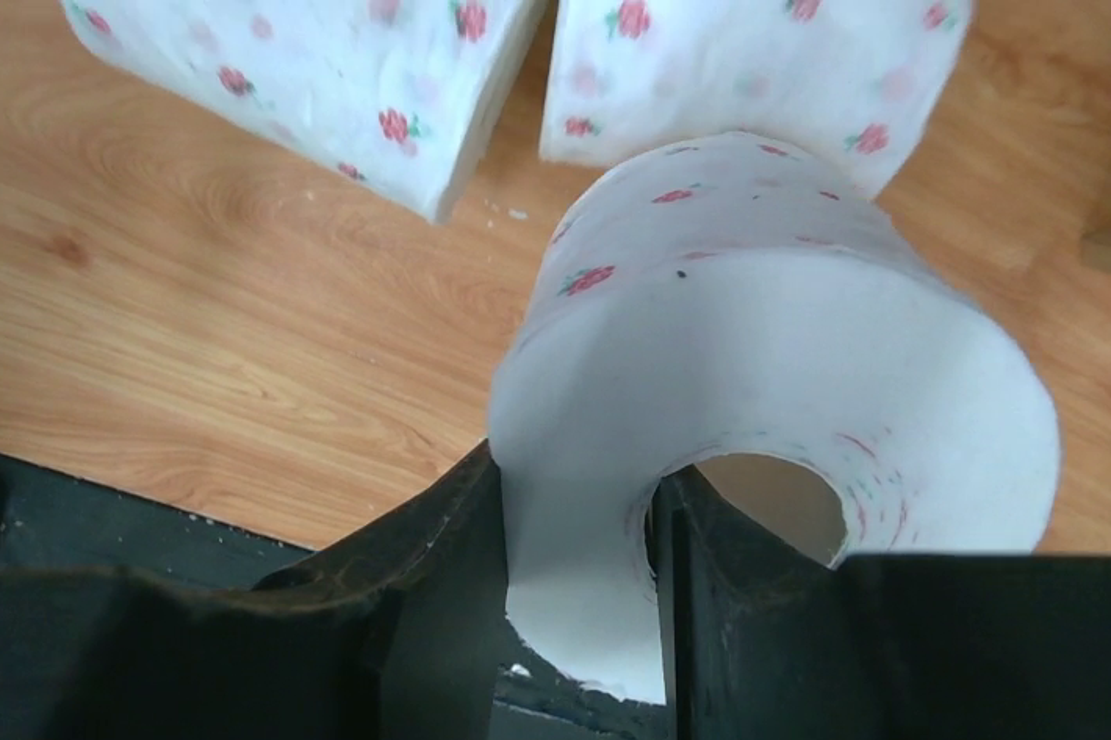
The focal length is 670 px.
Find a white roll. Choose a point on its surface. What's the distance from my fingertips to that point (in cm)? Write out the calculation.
Where the fingertips would meet: pixel (582, 453), depth ≈ 14.9 cm
White roll: pixel (747, 327), depth ≈ 10.4 cm
Forward = object depth - fingertip depth = 10.4 - 14.9 = -4.5 cm
Right of the fingertips ≈ 2.7 cm
Down from the fingertips ≈ -2.5 cm
Straight-line distance = √(forward² + right² + down²) = √((-4.5)² + 2.7² + (-2.5)²) = 5.8 cm
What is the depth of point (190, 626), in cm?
4.0
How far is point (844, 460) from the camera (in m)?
0.113
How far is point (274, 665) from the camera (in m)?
0.050
